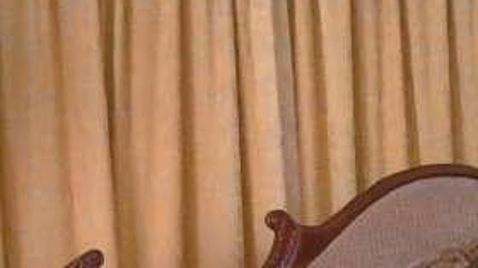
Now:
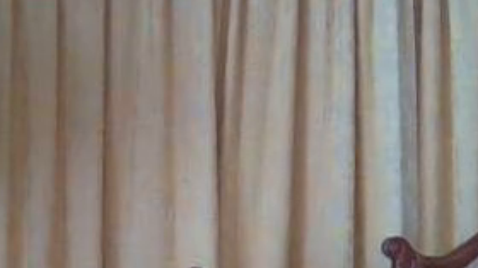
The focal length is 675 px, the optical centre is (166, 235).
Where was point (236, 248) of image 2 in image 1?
[133, 228]
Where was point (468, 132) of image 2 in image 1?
[340, 108]
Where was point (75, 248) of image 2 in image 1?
out of view
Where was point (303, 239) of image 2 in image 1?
[195, 216]
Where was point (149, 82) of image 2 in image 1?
[39, 71]
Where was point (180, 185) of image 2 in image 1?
[75, 170]
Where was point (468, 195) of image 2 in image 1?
[343, 167]
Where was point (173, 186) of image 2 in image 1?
[69, 172]
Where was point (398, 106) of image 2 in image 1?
[276, 87]
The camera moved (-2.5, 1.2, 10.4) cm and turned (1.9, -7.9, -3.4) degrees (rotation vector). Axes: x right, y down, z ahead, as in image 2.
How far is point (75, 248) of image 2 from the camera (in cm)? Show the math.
Match in image 1: out of view, so can't triangulate
Estimated depth: about 239.0 cm
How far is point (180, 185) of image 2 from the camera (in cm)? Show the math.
Match in image 1: (75, 170)
Lens distortion: small
Corrected for the turn = (75, 170) rotated by (-1.9, 7.9, 3.4) degrees = (172, 191)
Disparity in x = 172 - 180 = -8 px, too small to triangulate
Estimated depth: about 237.0 cm
